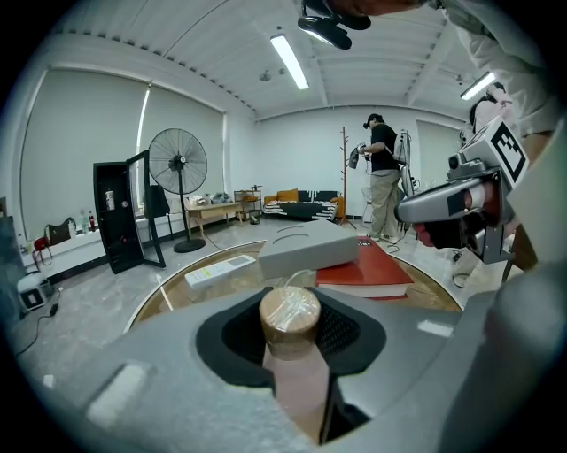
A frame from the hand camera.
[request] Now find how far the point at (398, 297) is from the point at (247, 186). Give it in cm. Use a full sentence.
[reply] In the real scene, the point at (247, 186) and the point at (398, 297) are separated by 340.2 centimetres, point to point.
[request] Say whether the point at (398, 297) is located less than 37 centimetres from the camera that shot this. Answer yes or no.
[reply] Yes.
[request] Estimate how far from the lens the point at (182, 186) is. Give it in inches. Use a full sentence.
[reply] From where the picture was taken, the point at (182, 186) is about 50.7 inches away.
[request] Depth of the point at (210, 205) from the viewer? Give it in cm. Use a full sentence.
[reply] Measured from the camera, the point at (210, 205) is 202.1 centimetres away.
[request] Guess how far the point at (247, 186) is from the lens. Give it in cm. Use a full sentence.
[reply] The range from the camera to the point at (247, 186) is 318.5 centimetres.
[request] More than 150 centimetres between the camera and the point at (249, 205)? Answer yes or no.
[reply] Yes.
